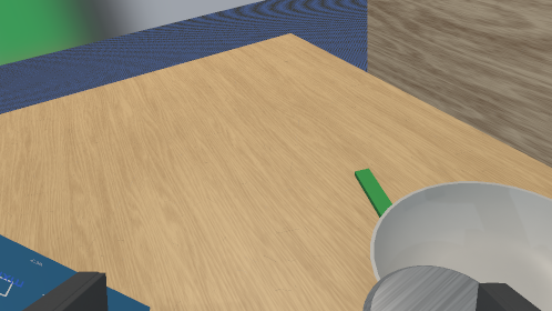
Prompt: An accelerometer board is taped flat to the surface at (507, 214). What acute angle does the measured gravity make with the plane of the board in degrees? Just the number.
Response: 48

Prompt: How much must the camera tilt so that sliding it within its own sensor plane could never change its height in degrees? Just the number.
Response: 57

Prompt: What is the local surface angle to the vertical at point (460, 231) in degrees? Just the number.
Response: 61

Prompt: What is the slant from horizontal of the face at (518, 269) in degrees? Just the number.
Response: 0

